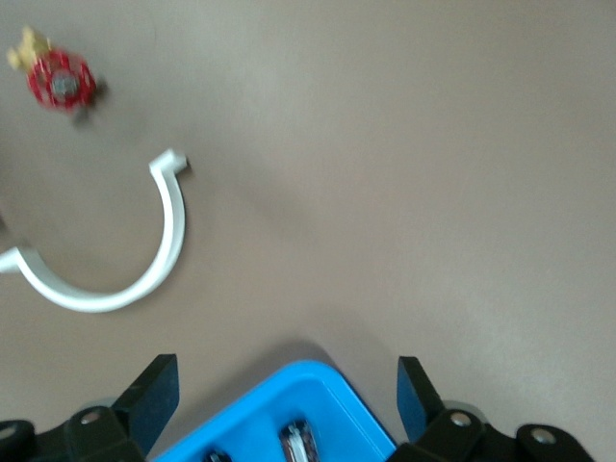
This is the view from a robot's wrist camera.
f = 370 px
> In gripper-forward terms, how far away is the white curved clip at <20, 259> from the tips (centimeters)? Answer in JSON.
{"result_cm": 17.3}
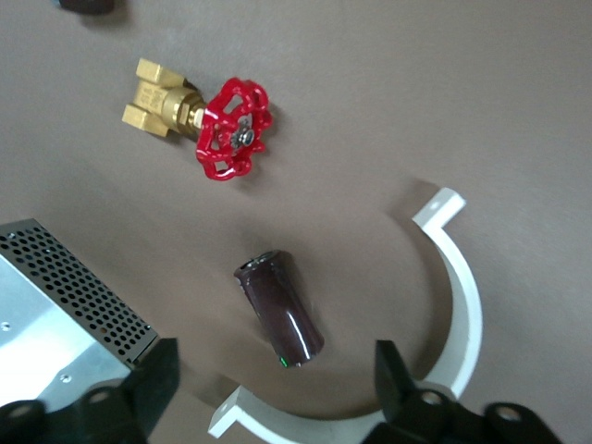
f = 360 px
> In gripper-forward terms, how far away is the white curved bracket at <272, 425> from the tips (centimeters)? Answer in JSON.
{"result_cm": 4.9}
